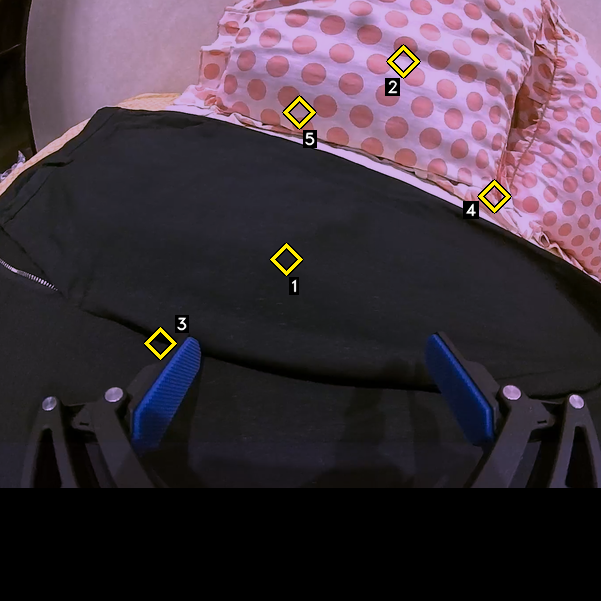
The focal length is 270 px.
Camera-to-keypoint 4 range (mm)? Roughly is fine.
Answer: 307 mm
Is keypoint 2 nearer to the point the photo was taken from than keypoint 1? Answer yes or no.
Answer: no
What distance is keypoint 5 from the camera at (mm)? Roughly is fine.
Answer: 310 mm
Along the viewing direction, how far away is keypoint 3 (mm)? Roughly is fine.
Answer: 112 mm
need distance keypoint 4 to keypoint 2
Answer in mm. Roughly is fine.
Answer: 220 mm
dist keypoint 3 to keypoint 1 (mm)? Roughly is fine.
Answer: 79 mm
